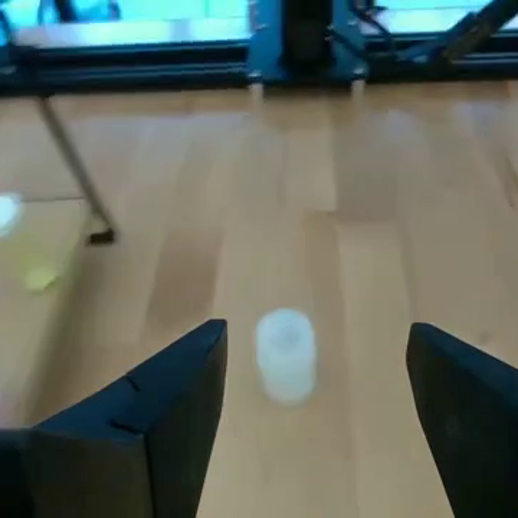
Moving straight along its axis, the tool tip reaches the level of the white bottle at pixel (284, 335) after 13.2 centimetres.
